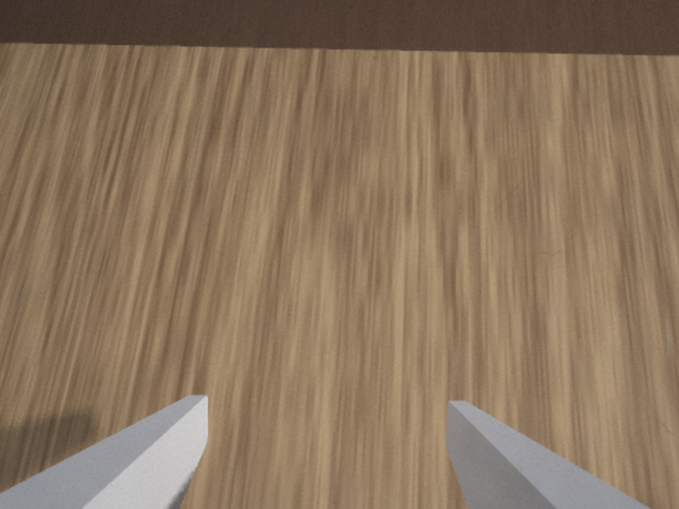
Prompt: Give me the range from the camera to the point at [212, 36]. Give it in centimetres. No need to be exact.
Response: about 154cm

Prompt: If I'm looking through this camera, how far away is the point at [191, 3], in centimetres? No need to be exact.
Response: about 159cm

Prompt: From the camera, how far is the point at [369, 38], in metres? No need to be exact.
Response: about 1.50m

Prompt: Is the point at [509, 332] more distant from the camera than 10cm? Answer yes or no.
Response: yes

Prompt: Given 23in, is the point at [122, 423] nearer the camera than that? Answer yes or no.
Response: yes

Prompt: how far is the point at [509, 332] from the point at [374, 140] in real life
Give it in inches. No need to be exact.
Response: about 5in

